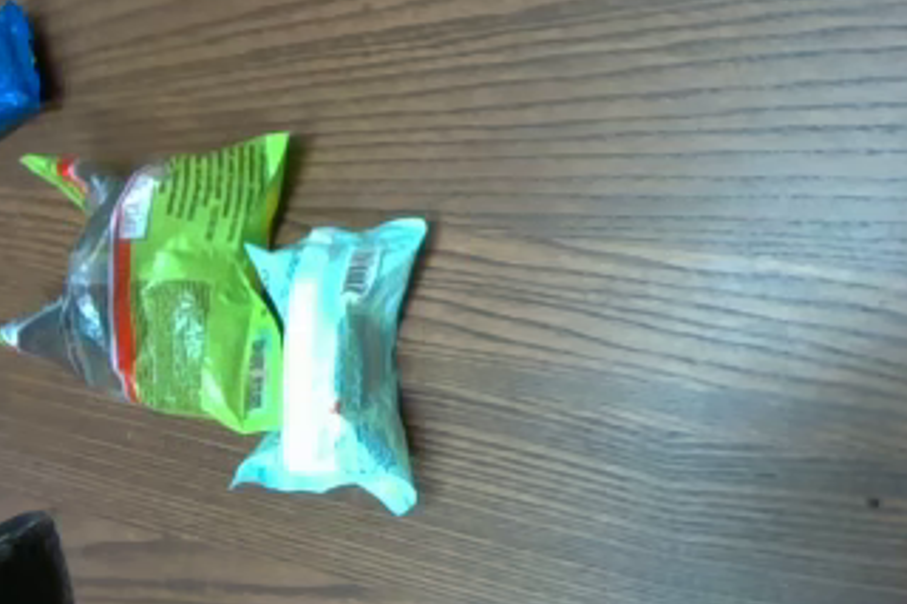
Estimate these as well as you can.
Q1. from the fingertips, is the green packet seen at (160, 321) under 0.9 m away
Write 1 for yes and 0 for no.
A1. 1

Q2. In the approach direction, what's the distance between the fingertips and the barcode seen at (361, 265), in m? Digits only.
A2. 0.273

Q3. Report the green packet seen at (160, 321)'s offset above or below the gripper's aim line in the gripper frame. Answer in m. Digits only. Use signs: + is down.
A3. 0.140

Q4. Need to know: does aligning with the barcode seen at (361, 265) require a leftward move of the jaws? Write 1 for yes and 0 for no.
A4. 1

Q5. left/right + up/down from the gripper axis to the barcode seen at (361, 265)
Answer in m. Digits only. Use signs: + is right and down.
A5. (-0.063, 0.103)

